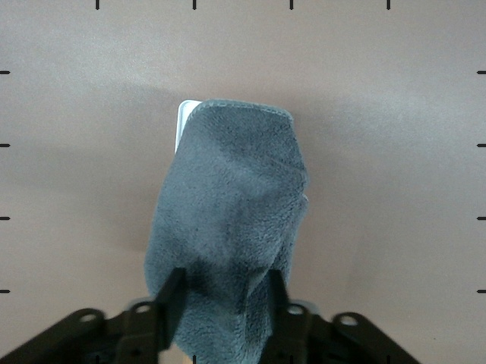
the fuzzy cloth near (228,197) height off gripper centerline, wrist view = 0.06 metres up
